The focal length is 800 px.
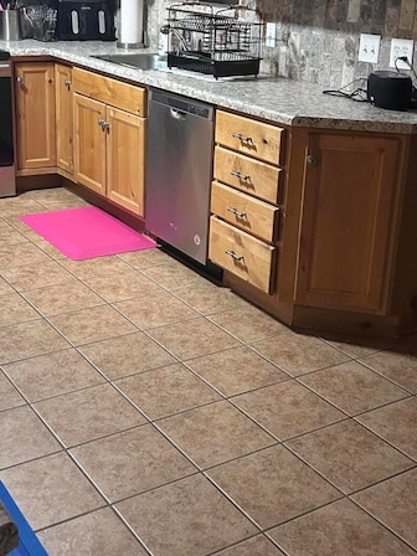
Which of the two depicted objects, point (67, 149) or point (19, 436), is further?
point (67, 149)

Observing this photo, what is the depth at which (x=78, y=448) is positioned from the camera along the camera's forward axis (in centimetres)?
252

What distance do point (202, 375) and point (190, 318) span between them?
19.7 inches

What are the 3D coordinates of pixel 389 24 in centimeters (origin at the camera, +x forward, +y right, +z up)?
(340, 78, 110)

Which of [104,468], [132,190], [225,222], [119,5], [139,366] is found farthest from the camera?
[119,5]

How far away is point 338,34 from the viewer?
364 cm

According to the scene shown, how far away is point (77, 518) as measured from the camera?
2224 mm

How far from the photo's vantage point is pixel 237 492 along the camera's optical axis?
237cm

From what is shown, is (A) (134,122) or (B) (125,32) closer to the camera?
(A) (134,122)

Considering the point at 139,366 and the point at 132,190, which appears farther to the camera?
the point at 132,190

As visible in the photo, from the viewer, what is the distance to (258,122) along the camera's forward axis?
3.24 meters

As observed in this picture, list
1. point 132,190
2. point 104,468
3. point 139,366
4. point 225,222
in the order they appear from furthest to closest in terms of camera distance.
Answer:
point 132,190 > point 225,222 > point 139,366 > point 104,468

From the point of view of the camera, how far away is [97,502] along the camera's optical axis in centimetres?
229

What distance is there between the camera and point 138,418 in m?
2.70

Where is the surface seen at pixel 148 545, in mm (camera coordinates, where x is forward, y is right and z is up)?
(2144, -159, -698)

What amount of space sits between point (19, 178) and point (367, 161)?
2.71 meters

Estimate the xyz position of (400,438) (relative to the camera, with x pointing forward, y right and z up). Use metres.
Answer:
(2.67, 0.62, -0.52)

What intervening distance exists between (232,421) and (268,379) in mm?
334

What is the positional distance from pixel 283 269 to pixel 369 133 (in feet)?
2.19

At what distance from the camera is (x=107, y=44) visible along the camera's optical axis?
5.14m

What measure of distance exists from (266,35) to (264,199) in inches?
46.1

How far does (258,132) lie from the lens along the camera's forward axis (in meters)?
3.24

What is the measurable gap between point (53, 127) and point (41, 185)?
43 centimetres
